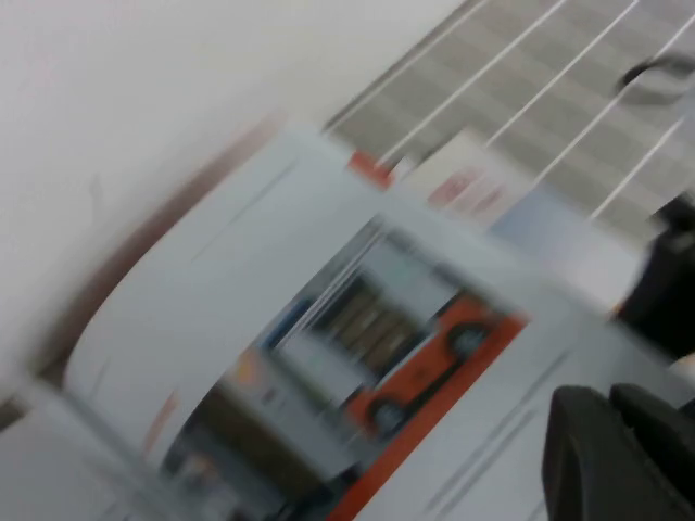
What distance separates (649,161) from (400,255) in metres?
0.219

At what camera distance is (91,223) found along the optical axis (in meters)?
0.307

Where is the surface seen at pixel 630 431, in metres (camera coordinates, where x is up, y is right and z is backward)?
(-0.023, 0.041, -0.094)

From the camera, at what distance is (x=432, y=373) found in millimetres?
294

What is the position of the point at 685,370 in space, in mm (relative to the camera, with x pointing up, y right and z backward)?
(-44, 148, -285)

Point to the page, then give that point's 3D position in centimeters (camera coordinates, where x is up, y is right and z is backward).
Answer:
(327, 271), at (-0.1, -0.8, -32.1)

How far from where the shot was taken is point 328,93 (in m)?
0.422

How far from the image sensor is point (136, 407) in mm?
315

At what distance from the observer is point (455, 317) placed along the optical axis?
0.305 meters

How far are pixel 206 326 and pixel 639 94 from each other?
1.154 feet

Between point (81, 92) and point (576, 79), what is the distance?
0.358 m

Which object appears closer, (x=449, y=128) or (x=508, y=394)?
(x=508, y=394)

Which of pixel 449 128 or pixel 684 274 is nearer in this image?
pixel 684 274

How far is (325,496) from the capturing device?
27.7cm

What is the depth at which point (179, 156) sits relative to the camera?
1.082 ft

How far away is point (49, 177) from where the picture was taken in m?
0.265

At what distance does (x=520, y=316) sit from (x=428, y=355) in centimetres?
4.8
